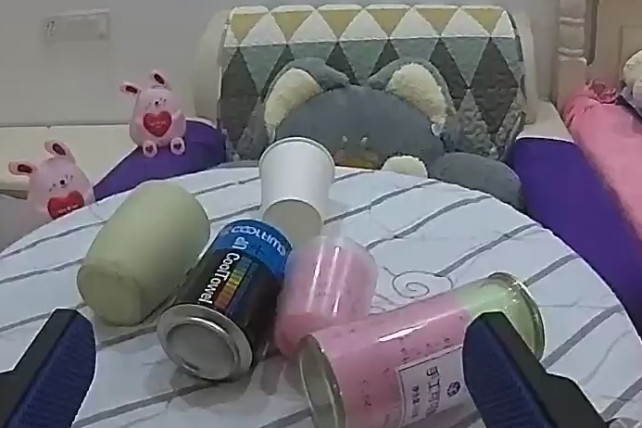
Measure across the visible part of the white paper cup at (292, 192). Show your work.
True size: about 5.9 cm
Edges: (261, 192), (329, 192)
Apparent size = 329 - 261 = 68 px
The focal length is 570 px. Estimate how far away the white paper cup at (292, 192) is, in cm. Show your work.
Depth = focal length * true size / apparent size = 570 * 5.9 / 68 = 49.5 cm
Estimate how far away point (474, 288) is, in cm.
31.4
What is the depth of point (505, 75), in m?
1.108
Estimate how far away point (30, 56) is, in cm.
159.4
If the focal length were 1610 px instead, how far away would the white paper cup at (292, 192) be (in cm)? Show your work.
Depth = focal length * true size / apparent size = 1610 * 5.9 / 68 = 139.7 cm
